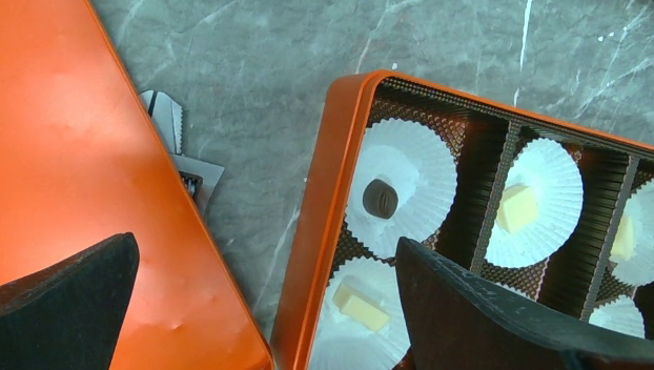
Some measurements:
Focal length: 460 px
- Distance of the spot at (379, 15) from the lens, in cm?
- 29.8 centimeters
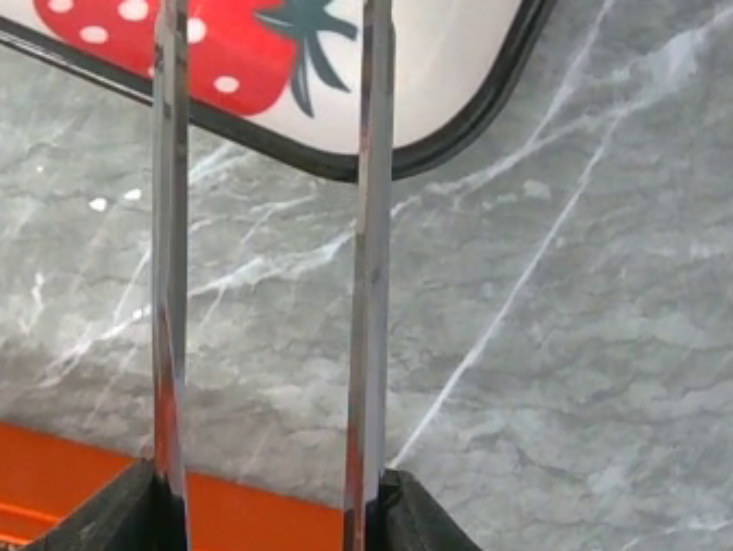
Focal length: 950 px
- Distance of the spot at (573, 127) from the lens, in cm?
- 29.3 centimeters
